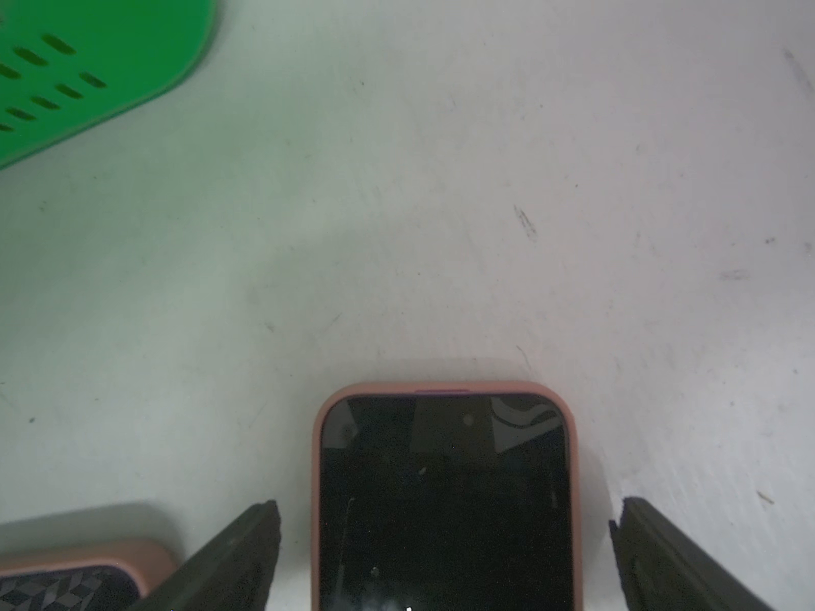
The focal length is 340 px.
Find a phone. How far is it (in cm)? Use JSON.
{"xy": [444, 503], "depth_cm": 9.3}
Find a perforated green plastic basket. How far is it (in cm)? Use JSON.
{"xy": [20, 71], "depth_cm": 8.8}
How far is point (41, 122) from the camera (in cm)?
10.2
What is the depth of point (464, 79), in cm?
11.4
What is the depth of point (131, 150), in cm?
11.6
